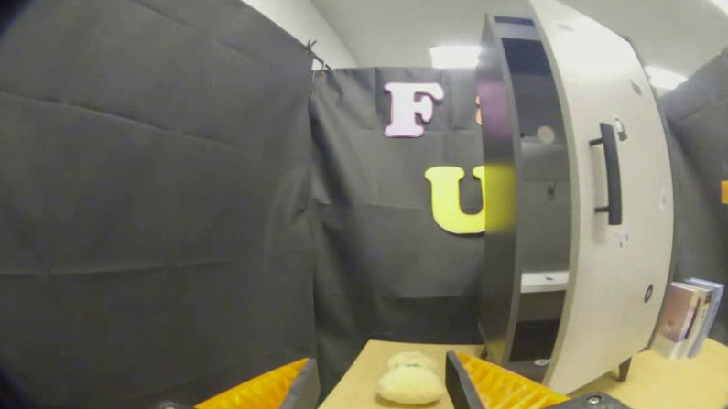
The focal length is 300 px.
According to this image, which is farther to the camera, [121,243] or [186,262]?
[186,262]

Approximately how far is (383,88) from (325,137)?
44.0 centimetres

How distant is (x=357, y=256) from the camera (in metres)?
1.194

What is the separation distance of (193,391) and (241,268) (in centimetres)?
48.9

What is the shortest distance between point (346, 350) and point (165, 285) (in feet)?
2.880

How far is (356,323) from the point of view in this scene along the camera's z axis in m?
1.170

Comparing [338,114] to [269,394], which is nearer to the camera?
[269,394]

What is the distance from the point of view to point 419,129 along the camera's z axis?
1324 millimetres

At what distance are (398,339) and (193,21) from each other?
1593 millimetres

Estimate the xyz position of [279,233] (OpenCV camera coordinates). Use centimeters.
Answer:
(-31.8, 12.5, 106.6)

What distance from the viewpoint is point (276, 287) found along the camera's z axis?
997mm

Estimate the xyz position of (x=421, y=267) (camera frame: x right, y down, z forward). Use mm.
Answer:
(237, 296, 1163)

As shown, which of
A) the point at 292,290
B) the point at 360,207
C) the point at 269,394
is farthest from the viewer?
the point at 360,207

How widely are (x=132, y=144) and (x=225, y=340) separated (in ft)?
2.266

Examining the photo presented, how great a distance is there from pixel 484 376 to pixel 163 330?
782 mm

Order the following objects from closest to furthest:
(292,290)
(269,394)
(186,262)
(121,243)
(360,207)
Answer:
(269,394) < (121,243) < (186,262) < (292,290) < (360,207)

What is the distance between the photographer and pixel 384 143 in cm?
131.2

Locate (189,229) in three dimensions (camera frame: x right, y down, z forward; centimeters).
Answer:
(-48.1, 7.6, 70.2)

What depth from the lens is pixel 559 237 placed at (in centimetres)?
69.3

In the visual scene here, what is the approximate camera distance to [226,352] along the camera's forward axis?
2.400ft

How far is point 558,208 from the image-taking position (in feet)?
2.307

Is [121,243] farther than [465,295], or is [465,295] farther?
[465,295]

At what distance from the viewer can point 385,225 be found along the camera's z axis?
3.964ft
